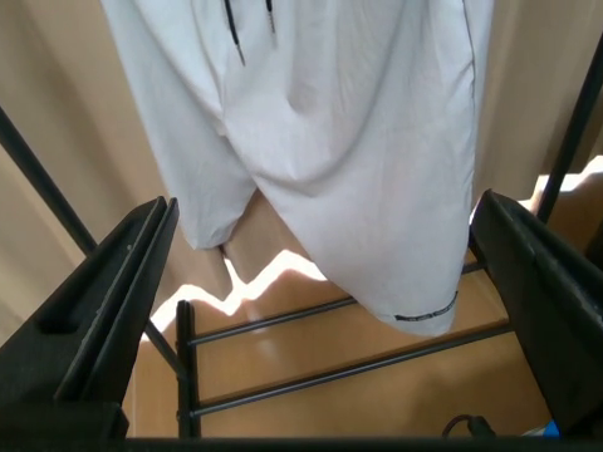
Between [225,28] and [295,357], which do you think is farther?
[295,357]

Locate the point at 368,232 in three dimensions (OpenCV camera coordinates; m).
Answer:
(0.081, 0.008, 0.508)

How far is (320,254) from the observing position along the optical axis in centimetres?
58.3

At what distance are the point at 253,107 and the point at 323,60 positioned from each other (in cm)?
13.5

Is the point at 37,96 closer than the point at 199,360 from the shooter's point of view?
Yes

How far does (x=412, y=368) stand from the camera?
2.971ft

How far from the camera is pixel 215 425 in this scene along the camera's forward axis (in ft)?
2.92

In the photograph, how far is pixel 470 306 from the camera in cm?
102.1

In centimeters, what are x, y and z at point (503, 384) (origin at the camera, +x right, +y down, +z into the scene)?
(41.6, 33.0, 86.0)

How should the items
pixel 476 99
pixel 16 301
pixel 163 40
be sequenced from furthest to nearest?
1. pixel 16 301
2. pixel 163 40
3. pixel 476 99

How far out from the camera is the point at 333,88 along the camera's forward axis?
38.8 centimetres

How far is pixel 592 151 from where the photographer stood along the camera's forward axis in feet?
3.48

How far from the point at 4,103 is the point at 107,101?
0.15 meters

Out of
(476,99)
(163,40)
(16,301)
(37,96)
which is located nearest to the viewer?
(476,99)

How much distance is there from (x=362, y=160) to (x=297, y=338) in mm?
662

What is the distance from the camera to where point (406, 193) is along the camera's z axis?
0.43 metres

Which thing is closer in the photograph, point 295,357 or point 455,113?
point 455,113

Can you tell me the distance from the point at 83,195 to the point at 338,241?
20.76 inches

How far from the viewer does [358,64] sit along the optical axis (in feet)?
1.13

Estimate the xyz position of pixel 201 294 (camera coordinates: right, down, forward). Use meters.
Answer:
(-0.264, 0.179, 1.073)

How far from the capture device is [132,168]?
0.79 meters

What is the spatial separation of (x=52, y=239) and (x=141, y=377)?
1.272 ft

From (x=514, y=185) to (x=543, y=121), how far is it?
18.7cm
